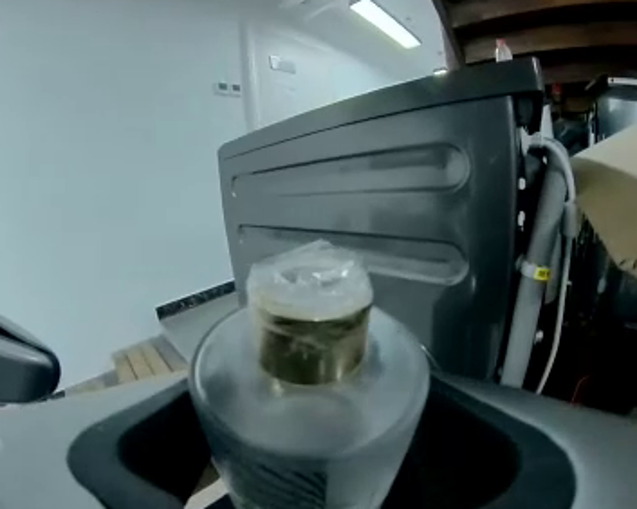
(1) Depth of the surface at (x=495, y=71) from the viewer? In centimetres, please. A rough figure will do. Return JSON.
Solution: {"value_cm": 18}
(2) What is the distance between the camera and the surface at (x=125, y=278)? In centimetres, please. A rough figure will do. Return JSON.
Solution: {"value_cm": 145}
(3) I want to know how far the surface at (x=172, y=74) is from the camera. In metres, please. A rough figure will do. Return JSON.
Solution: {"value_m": 1.43}
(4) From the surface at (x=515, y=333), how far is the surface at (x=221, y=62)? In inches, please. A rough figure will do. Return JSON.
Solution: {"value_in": 88}
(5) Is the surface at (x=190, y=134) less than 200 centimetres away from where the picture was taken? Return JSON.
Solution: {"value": true}
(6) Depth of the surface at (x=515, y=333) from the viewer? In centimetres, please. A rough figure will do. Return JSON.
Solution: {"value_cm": 23}
